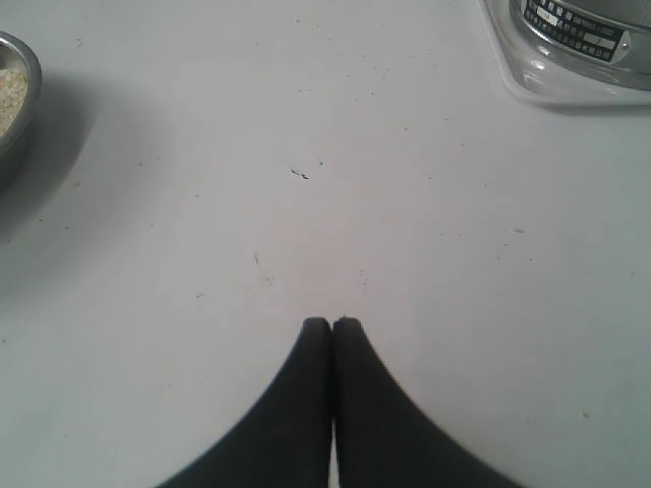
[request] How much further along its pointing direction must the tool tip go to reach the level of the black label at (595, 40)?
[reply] 26.5 centimeters.
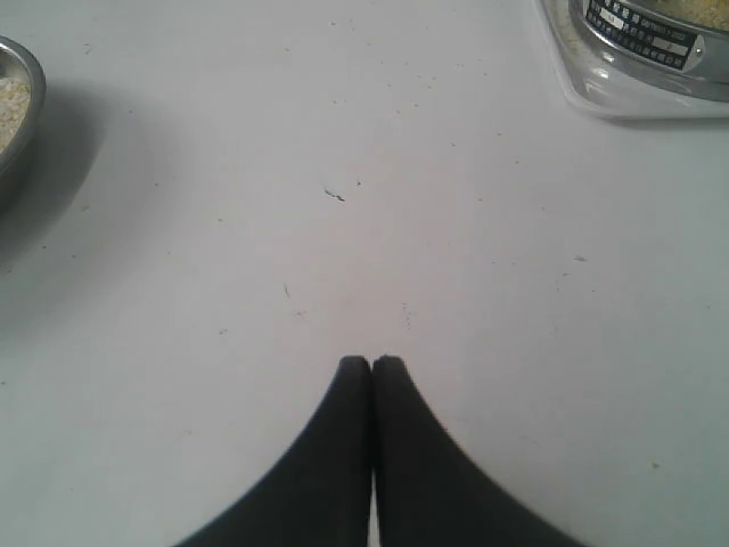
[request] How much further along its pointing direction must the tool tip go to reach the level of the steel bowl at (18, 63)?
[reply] 27.3 centimeters.
